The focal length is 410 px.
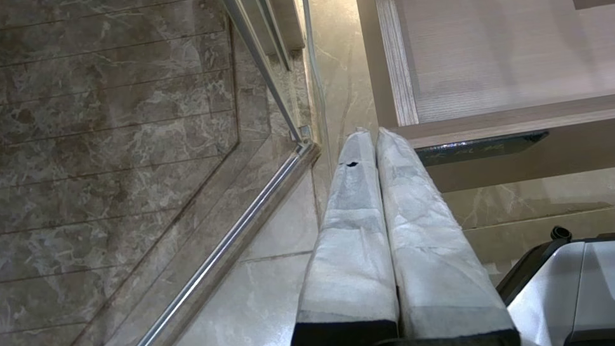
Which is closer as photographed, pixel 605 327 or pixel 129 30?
pixel 605 327

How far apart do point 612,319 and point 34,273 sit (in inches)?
31.47

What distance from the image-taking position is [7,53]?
0.816m

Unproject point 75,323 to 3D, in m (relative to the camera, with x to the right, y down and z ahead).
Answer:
(-0.358, 0.233, 0.676)

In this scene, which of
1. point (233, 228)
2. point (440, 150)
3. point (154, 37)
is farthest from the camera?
point (154, 37)

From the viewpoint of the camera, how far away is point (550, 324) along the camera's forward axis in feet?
1.313

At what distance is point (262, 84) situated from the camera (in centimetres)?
73.8

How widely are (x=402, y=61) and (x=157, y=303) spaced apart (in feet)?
1.733

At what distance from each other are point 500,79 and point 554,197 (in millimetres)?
319

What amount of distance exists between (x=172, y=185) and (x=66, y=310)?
0.248 m

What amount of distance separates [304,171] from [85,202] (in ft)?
1.196

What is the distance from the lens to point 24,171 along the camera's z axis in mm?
745

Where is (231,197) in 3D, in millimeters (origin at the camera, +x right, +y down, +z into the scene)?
(-121, 39, 680)

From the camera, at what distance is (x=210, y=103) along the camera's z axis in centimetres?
73.6

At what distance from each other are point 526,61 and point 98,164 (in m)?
0.666

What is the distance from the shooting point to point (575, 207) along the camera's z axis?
644 millimetres

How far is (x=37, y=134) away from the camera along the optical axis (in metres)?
0.760

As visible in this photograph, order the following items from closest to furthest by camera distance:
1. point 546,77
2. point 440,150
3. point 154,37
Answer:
1. point 440,150
2. point 546,77
3. point 154,37

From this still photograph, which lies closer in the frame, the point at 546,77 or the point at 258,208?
the point at 546,77

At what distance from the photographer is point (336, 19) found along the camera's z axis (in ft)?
2.506

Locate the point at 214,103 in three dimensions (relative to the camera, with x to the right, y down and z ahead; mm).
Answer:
(-161, -120, 735)

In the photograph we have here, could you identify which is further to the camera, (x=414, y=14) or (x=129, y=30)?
(x=129, y=30)

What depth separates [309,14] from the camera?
0.759m
